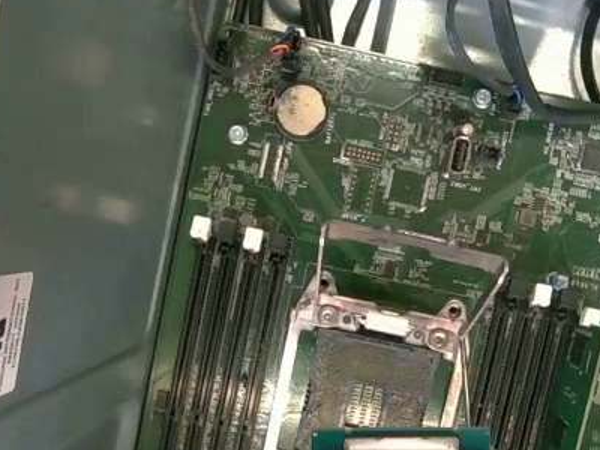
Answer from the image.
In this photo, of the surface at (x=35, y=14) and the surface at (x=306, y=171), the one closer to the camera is the surface at (x=35, y=14).
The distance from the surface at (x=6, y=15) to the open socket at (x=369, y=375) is 0.181 metres.
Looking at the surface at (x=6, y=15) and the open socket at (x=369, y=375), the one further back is the open socket at (x=369, y=375).
